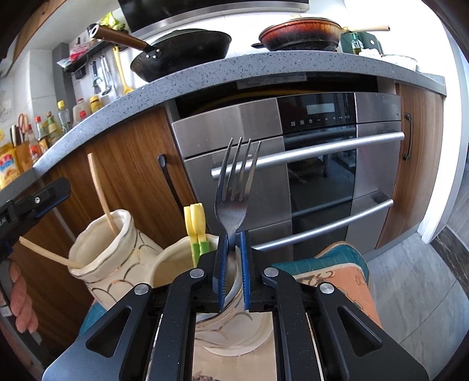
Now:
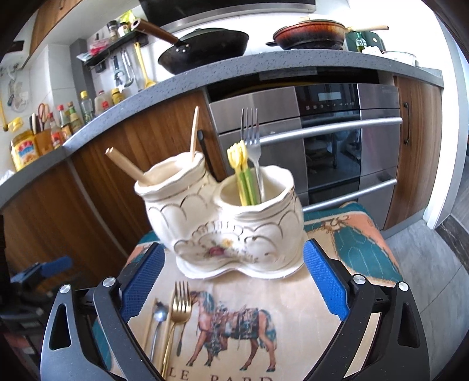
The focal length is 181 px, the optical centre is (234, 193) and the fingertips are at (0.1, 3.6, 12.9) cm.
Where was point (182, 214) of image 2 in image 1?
[111, 298]
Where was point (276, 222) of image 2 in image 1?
[216, 329]
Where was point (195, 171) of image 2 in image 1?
[117, 254]
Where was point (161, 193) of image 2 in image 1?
[84, 278]
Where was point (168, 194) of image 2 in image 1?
[92, 280]
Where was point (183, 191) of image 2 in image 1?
[107, 278]
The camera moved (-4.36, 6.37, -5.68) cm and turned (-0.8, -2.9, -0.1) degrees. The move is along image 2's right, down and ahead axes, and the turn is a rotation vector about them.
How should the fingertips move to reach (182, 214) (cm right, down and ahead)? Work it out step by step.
Same point in image 1: (111, 298)
Lens distortion: too large to triangulate
Depth by eye ~ 16.4 cm
Right of the camera ~ -4.9 cm
Down from the camera ~ 1.9 cm
From the fingertips = (right, down, depth) - fingertips = (-4.9, 1.9, 16.4) - (0.1, 3.6, 12.9) = (-5.0, -1.7, 3.5) cm
If I closed now, would that point be between the fingertips? no
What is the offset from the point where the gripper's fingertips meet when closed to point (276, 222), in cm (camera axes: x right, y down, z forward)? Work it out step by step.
Same point in image 1: (216, 329)
Lens distortion: too large to triangulate
Depth by eye ~ 15.4 cm
Right of the camera ~ 3.7 cm
Down from the camera ~ 2.6 cm
From the fingertips = (right, down, depth) - fingertips = (3.7, 2.6, 15.4) - (0.1, 3.6, 12.9) = (3.6, -1.0, 2.5) cm
If I closed now, would that point be between the fingertips? no
